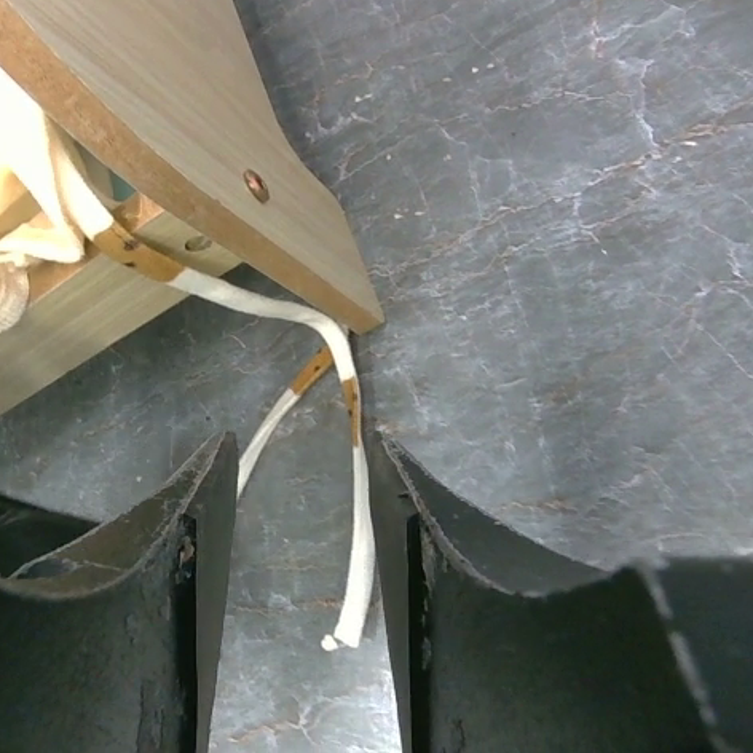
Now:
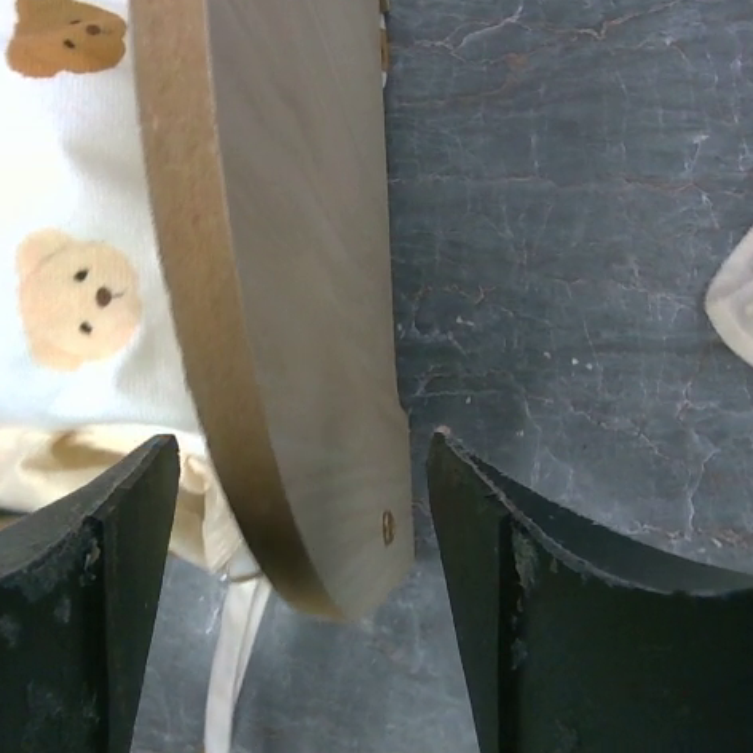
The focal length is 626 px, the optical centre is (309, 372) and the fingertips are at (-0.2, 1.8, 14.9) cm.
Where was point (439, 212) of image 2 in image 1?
[312, 29]
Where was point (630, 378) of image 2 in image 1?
[534, 52]
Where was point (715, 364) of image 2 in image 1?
out of view
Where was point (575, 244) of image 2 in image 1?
out of view
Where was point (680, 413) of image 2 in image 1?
[597, 52]
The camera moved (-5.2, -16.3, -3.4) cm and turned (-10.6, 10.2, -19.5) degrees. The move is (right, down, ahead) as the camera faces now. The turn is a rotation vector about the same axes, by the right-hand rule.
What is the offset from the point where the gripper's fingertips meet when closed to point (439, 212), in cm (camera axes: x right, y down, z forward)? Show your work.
Same point in image 1: (312, 29)
Lens distortion: small
Without the rotation = (312, 29) rotated by (10.6, -10.2, 19.5) degrees = (346, -133)
Shift in y = -133 - 212 = -345 px
Pixels from centre = -133 - 372 = -505 px
Depth = (focal length * move down - pixels from centre * move ahead) / shift = (626 * (-16.3) - (-505) * (-3.4)) / (-345) = (-10203.8 - 1717) / (-345) = -11920.8 / (-345) = 34.6 cm
Right of the camera = (x - centre x) * depth / focal length = (439 - 309) * 34.6 / 626 = 7.2 cm
Down from the camera = (y - centre y) * depth / focal length = (212 - 372) * 34.6 / 626 = -8.8 cm
Offset = (right, down, depth) - fingertips = (7.2, -8.8, 34.6) - (-0.2, 1.8, 14.9) = (7.4, -10.6, 19.7) cm
Between the fingers? no
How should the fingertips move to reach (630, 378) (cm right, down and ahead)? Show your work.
Same point in image 1: (534, 52)
Lens distortion: small
Without the rotation = (534, 52) rotated by (10.6, -10.2, 19.5) degrees = (548, 2)
Shift in y = 2 - 378 = -376 px
Pixels from centre = 2 - 372 = -370 px
Depth = (focal length * move down - pixels from centre * move ahead) / shift = (626 * (-16.3) - (-370) * (-3.4)) / (-376) = (-10203.8 - 1258) / (-376) = -11461.8 / (-376) = 30.5 cm
Right of the camera = (x - centre x) * depth / focal length = (630 - 309) * 30.5 / 626 = 15.6 cm
Down from the camera = (y - centre y) * depth / focal length = (378 - 372) * 30.5 / 626 = 0.3 cm
Offset = (right, down, depth) - fingertips = (15.6, 0.3, 30.5) - (-0.2, 1.8, 14.9) = (15.8, -1.5, 15.6) cm
Between the fingers? no
